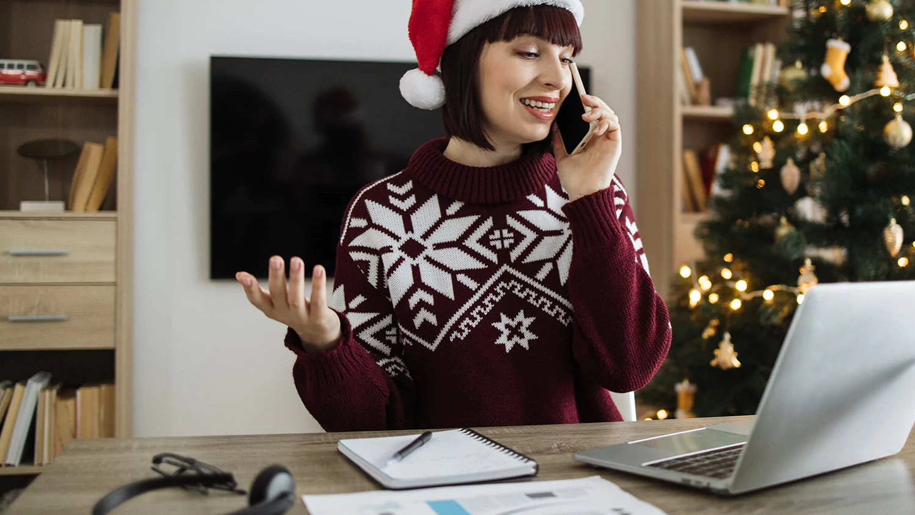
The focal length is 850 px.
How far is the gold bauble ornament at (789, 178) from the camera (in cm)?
221.1
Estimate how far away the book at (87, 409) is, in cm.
263.1
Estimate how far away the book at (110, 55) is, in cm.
266.6
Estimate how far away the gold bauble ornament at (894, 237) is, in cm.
206.6
